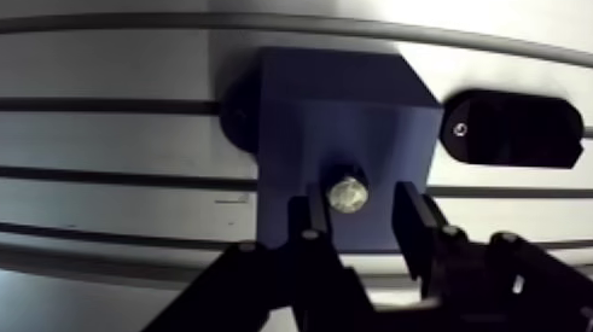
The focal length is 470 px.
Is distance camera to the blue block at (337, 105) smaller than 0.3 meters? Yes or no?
yes
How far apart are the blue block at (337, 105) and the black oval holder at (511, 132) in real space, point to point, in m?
Looks like 0.115 meters.
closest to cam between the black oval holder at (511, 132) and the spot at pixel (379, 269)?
Looks like the black oval holder at (511, 132).
